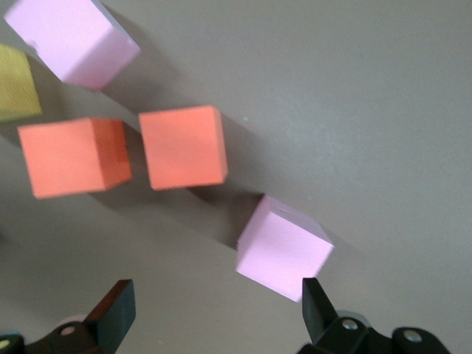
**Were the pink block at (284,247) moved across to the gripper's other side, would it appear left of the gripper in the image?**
yes

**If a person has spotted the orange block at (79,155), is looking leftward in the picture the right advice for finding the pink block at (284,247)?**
no

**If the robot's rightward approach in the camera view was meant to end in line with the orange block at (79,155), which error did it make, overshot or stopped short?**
overshot

